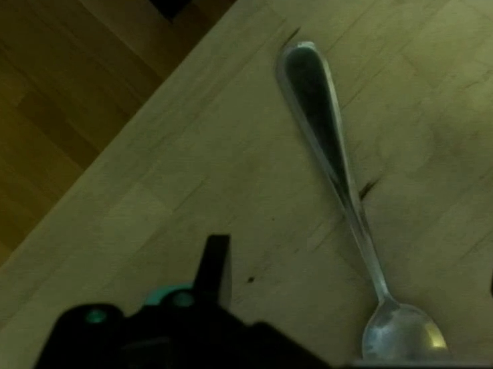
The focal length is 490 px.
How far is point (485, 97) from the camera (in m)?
0.223
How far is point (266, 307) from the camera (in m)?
0.248
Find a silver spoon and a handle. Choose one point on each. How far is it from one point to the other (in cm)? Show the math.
Silver spoon: pixel (402, 337), depth ~ 23.3 cm
Handle: pixel (304, 76), depth ~ 22.2 cm
Offset in the image plane ~ 13.0 cm
Depth offset = 23.3 - 22.2 = 1.1 cm
Straight-line distance = sqrt(offset in the image plane**2 + depth offset**2) = sqrt(13.0**2 + 1.1**2) = 13.0 cm
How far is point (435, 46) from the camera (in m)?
0.220
